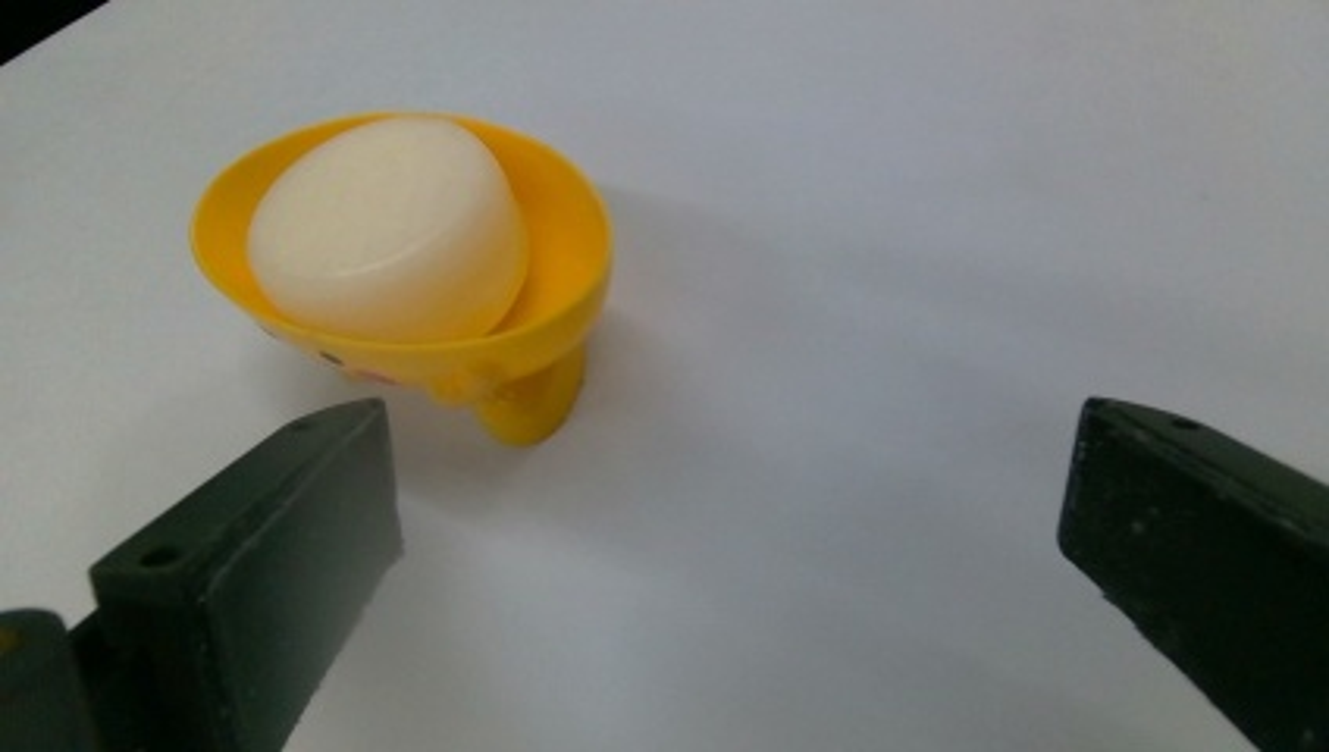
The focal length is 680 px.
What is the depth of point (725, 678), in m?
0.15
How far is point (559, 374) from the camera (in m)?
0.19
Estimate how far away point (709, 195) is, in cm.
23.4
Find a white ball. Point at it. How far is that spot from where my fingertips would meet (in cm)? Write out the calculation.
Where the fingertips would meet: at (717, 415), depth ~ 11.2 cm
White ball: at (383, 227), depth ~ 15.9 cm
Ahead = object depth - fingertip depth = 15.9 - 11.2 = 4.7 cm
Right of the fingertips ~ -7.4 cm
Down from the fingertips ~ -4.1 cm
Total distance = sqrt(ahead**2 + right**2 + down**2) = sqrt(4.7**2 + (-7.4)**2 + (-4.1)**2) = 9.7 cm
